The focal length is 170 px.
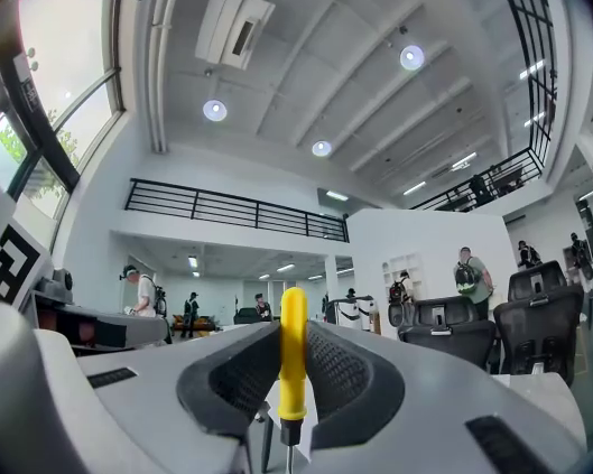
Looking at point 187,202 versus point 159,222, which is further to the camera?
point 187,202

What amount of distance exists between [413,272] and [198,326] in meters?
6.81

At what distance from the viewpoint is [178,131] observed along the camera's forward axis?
3.80 m

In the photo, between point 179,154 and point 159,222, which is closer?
point 159,222

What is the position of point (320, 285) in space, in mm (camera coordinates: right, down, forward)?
(904, 1851, 6321)

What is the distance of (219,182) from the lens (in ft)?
13.20

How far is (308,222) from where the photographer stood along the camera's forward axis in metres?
4.89

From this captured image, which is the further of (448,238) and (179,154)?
(179,154)

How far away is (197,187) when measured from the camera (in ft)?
12.23

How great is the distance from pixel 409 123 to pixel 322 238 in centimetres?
444.5

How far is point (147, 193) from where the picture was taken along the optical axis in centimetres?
312.0

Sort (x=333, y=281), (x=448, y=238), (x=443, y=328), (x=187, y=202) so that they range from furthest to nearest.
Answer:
(x=333, y=281) → (x=187, y=202) → (x=448, y=238) → (x=443, y=328)

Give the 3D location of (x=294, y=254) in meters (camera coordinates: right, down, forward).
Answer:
(-0.060, 0.475, 4.457)

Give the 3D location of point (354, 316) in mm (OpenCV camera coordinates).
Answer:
(1292, 1762, 3433)

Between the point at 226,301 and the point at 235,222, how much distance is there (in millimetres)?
3906

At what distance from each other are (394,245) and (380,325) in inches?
75.95

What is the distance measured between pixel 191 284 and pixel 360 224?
641.2 cm

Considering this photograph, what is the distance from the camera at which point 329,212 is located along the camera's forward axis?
565.1 cm

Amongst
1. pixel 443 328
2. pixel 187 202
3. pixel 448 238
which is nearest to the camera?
pixel 443 328

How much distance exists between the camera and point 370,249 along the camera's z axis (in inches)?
171.02

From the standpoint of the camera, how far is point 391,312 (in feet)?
8.72

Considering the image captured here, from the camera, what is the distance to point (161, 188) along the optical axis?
3299 millimetres

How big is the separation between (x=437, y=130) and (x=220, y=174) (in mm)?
6740
